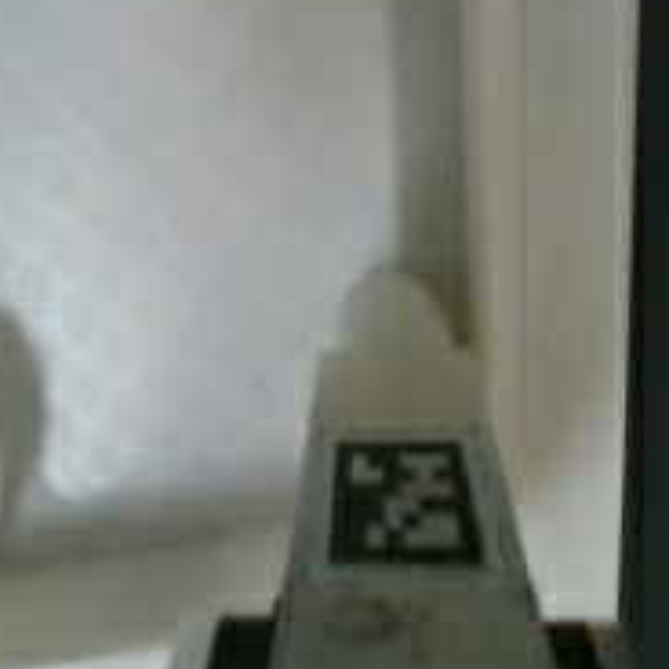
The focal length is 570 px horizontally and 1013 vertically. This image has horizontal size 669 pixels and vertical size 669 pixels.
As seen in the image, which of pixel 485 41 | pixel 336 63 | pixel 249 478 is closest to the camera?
pixel 485 41

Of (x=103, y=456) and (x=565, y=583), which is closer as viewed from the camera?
(x=565, y=583)

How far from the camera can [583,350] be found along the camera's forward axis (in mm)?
112

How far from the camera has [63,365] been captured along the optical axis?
0.14 meters

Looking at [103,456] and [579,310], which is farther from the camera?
[103,456]

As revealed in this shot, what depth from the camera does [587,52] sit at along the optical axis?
101mm

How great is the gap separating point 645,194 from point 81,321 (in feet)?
0.45

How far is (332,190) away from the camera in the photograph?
0.441 ft

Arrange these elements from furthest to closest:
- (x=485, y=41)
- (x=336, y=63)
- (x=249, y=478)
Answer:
1. (x=249, y=478)
2. (x=336, y=63)
3. (x=485, y=41)

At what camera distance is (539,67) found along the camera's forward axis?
102mm

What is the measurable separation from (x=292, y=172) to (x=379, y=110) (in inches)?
0.85

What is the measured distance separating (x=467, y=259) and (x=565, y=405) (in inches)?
1.20

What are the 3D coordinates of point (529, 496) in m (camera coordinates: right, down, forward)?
(0.041, 0.019, 0.118)

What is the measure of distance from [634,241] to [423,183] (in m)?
0.05

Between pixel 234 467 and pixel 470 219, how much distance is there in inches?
2.71

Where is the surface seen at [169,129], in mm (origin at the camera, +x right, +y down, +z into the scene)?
(-37, -26, 133)

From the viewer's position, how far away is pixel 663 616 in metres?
0.16

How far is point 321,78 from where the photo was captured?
0.425 feet

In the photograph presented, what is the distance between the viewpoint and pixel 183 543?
15.3 cm

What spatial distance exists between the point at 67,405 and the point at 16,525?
0.082ft

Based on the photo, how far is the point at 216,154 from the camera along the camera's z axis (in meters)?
0.13

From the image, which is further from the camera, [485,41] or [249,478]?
[249,478]

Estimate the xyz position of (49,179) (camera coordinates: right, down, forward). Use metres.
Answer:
(-0.066, -0.020, 0.136)
